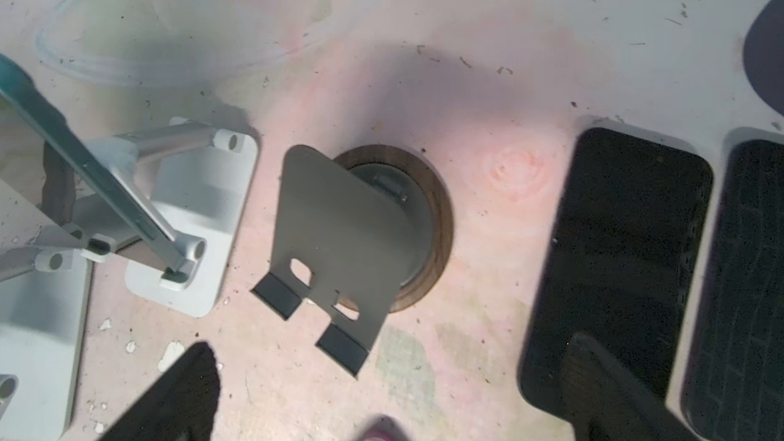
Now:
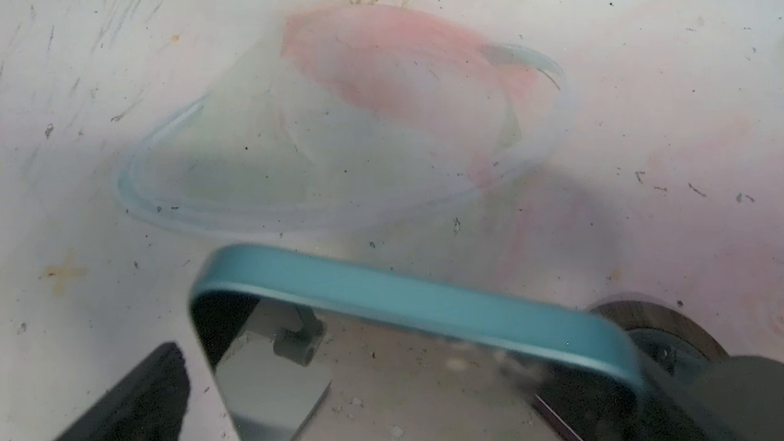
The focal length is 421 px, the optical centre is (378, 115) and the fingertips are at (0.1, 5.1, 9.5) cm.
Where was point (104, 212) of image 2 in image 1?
[26, 62]
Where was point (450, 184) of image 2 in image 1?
[266, 50]
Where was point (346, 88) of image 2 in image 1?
out of view
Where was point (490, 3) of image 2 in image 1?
out of view
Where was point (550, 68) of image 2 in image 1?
out of view
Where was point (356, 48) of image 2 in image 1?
out of view
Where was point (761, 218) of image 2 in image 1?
[514, 88]
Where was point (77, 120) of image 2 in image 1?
out of view
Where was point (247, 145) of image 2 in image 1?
[123, 14]
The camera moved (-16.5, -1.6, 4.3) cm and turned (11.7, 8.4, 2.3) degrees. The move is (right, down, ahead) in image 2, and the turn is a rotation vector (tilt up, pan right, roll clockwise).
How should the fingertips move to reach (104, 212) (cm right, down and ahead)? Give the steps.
Match in image 1: (26, 62)
Lens distortion: small
With the camera's turn undone = (26, 62) rotated by (-11.7, -8.4, -2.3) degrees = (-94, 165)
Disparity in x = -94 − 104 = -198 px
Pixels from centre = -94 − 378 = -472 px
Depth = (focal length × move right − pixels from centre × move ahead) / disparity = (421 × (-16.5) − (-472) × 4.3) / (-198) = (-6946.5 − (-2029.6)) / (-198) = -4916.9 / (-198) = 24.8 cm
Right of the camera ≈ -16.2 cm
Down from the camera ≈ 5.3 cm
From the fingertips = (right, down, depth) − fingertips = (-16.2, 5.3, 24.8) − (0.1, 5.1, 9.5) = (-16.3, 0.2, 15.3) cm
Between the fingers? no
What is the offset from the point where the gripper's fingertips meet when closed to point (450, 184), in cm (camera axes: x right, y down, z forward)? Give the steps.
Match in image 1: (266, 50)
Lens distortion: small
With the camera's turn undone = (266, 50) rotated by (-11.7, -8.4, -2.3) degrees = (197, 142)
Disparity in x = 197 − 450 = -253 px
Pixels from centre = 197 − 378 = -181 px
Depth = (focal length × move right − pixels from centre × move ahead) / disparity = (421 × (-16.5) − (-181) × 4.3) / (-253) = (-6946.5 − (-778.3)) / (-253) = -6168.2 / (-253) = 24.4 cm
Right of the camera ≈ 4.1 cm
Down from the camera ≈ 3.7 cm
From the fingertips = (right, down, depth) − fingertips = (4.1, 3.7, 24.4) − (0.1, 5.1, 9.5) = (4.0, -1.4, 14.9) cm
Between the fingers? no
